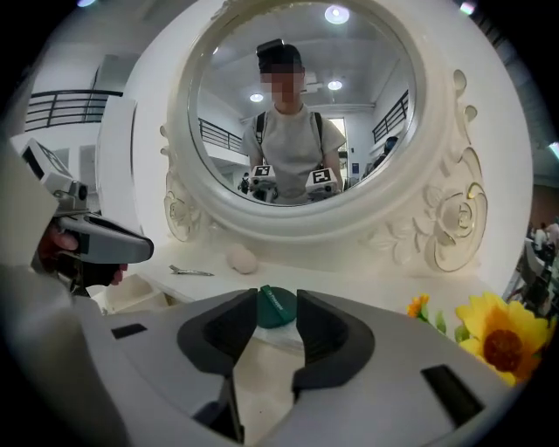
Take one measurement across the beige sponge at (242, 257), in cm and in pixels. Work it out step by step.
Real size ≈ 4.1 cm
Endpoints: (232, 268), (250, 250)
Size in pixels = √((250 - 232)² + (268 - 250)²) = 25 px
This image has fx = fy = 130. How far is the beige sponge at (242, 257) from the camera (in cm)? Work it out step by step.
Depth = focal length · real size / size in pixels = 130 · 4.1 / 25 = 21.3 cm
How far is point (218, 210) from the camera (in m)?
0.211
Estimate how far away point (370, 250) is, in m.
0.150
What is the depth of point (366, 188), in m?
0.129
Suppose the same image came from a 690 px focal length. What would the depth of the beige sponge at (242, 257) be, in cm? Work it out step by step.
Depth = focal length · real size / size in pixels = 690 · 4.1 / 25 = 113.2 cm
